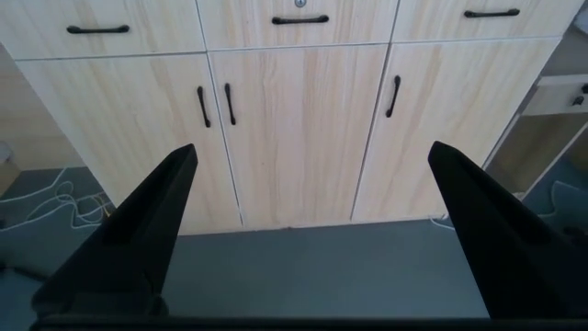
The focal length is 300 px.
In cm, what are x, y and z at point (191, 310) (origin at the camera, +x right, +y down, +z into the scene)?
(-34.8, 49.6, 102.3)

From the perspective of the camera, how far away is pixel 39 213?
1.24m

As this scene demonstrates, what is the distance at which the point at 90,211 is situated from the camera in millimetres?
1238

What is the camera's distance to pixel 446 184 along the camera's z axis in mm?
107

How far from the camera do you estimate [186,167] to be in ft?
0.34

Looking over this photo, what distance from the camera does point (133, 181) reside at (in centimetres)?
91.4

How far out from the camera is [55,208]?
1.25 metres

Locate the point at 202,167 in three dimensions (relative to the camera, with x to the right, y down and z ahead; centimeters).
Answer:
(-26.8, 0.7, 88.9)

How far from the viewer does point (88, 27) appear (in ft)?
1.87

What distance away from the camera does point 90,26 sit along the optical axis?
0.57m

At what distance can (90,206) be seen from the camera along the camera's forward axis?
1252mm

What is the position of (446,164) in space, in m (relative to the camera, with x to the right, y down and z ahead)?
(0.054, -0.001, 0.106)
